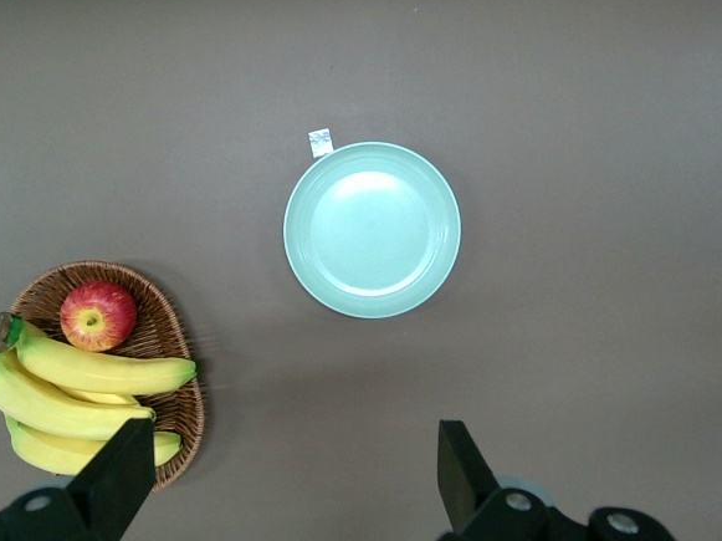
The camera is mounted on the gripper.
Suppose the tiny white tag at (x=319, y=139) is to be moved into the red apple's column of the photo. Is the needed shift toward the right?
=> no
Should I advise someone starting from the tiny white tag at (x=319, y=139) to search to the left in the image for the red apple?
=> yes
